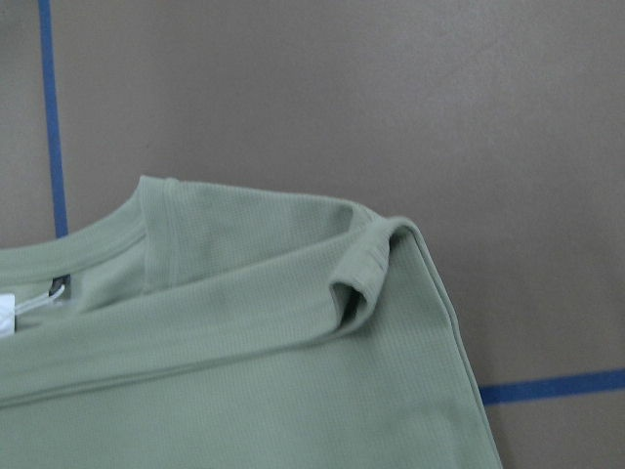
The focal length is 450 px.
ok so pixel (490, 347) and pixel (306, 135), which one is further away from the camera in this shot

pixel (306, 135)

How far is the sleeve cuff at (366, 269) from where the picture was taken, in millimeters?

243

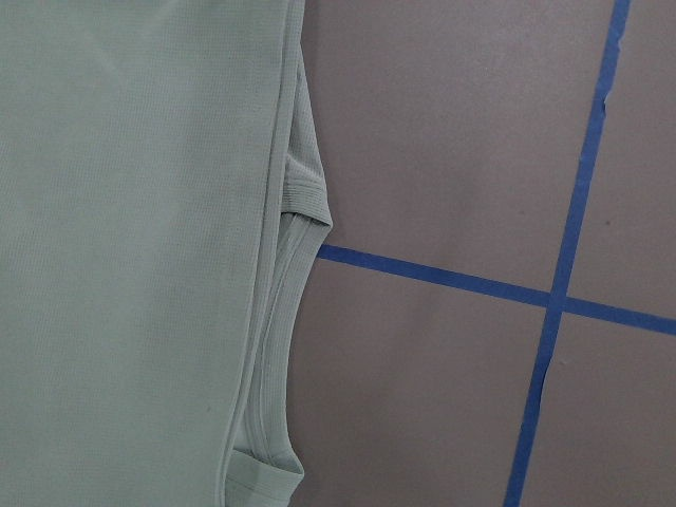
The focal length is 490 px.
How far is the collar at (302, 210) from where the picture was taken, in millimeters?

315

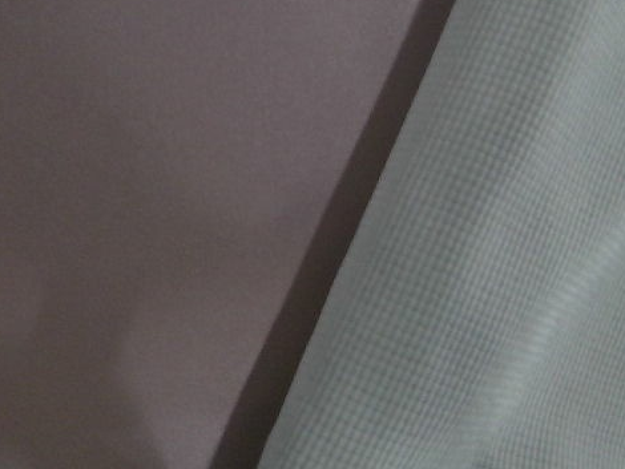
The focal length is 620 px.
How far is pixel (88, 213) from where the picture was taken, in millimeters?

137

